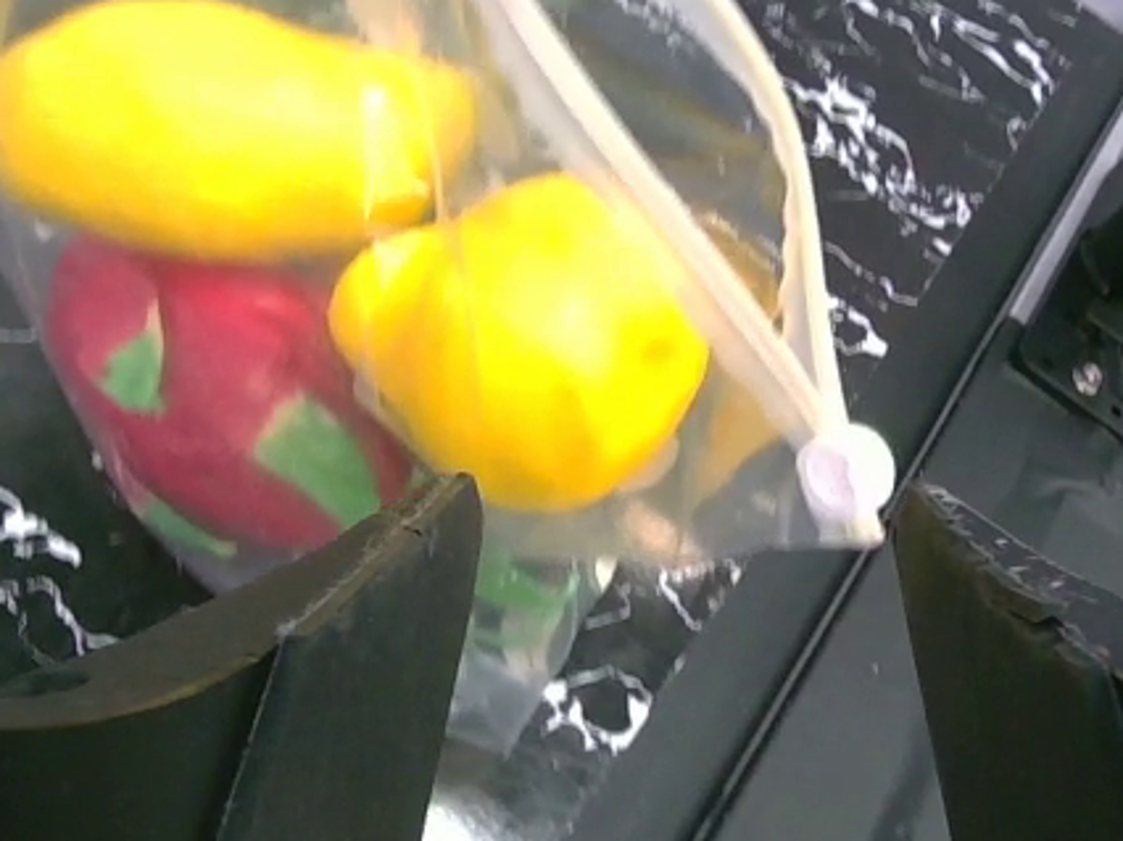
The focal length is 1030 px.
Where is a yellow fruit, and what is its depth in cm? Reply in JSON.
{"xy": [523, 333], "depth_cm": 20.8}
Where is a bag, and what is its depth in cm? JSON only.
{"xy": [394, 172], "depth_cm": 24.1}
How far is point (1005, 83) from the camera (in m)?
0.623
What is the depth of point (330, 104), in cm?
24.1
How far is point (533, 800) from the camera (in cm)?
32.7
